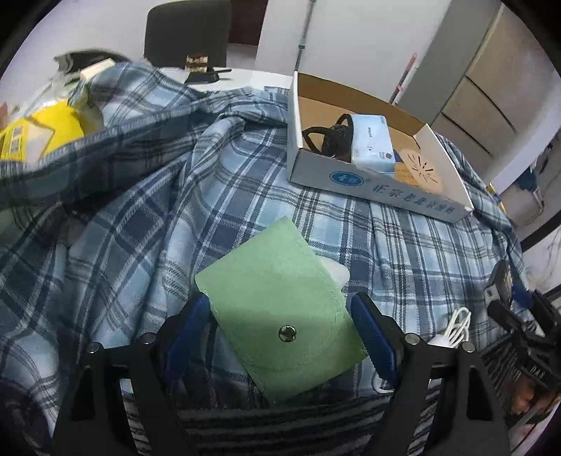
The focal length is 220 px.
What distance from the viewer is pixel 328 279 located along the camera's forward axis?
110 millimetres

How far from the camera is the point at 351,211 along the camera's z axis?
0.616ft

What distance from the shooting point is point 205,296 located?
10.8 cm

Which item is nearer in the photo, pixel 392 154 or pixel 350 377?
pixel 350 377

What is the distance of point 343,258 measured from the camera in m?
0.160

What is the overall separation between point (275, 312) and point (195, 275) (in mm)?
52

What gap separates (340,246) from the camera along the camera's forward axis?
0.166m

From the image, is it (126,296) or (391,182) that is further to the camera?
(391,182)

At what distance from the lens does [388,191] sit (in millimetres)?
179

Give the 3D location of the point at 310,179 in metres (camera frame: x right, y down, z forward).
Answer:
(0.026, -0.049, 0.177)

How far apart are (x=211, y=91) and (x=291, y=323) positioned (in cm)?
29.1

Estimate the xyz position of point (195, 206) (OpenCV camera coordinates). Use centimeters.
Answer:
(-5.8, -2.1, 13.9)

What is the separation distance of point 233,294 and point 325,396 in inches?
3.46

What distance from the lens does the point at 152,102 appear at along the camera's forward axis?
0.149m

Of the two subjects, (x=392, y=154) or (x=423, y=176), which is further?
(x=423, y=176)

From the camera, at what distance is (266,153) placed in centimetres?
20.1

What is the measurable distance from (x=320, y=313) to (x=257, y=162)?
0.144 meters

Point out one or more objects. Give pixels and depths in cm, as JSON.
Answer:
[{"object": "green felt pouch", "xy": [280, 281], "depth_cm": 11.1}, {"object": "open cardboard box", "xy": [369, 189], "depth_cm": 18.2}]
